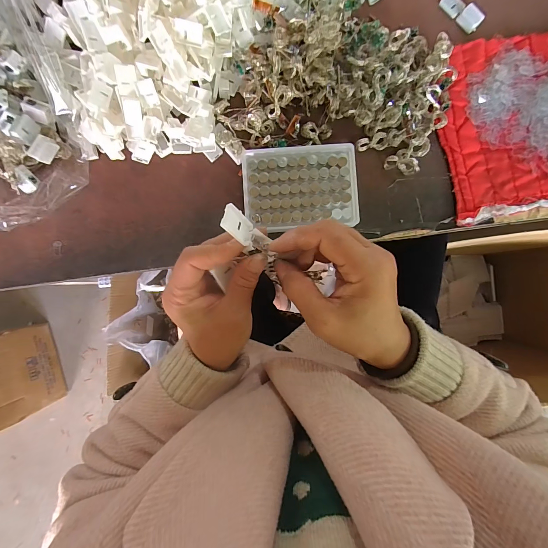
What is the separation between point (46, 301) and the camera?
3.510ft

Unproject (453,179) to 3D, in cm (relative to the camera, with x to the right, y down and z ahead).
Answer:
(21.8, -11.6, 35.4)

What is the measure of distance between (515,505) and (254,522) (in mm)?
143

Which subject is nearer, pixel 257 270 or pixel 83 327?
pixel 257 270

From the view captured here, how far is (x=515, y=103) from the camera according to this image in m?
0.351

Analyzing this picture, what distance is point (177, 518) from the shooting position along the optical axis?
0.614 feet

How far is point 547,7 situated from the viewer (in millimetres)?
370

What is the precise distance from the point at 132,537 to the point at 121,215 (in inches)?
12.02

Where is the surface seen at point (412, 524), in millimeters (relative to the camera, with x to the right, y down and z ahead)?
(68, 123, 146)

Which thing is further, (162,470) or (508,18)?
(508,18)

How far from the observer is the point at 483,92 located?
0.350 m

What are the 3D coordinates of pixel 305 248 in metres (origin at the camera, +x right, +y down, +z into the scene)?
(0.022, -0.019, 0.206)

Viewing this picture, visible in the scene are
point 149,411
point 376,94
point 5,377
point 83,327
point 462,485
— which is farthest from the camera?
point 83,327

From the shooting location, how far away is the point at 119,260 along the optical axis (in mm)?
364

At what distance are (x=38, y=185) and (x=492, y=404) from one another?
51.7 centimetres

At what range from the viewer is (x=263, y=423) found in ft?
0.765

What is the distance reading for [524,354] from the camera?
907 millimetres

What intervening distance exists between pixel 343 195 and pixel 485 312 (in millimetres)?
934

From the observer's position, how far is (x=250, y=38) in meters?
0.331

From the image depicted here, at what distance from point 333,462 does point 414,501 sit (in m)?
0.048

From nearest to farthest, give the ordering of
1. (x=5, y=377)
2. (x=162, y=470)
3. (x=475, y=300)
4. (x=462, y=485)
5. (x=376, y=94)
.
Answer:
(x=462, y=485), (x=162, y=470), (x=376, y=94), (x=5, y=377), (x=475, y=300)

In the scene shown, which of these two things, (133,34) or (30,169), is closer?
(133,34)

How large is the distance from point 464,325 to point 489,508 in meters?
0.979
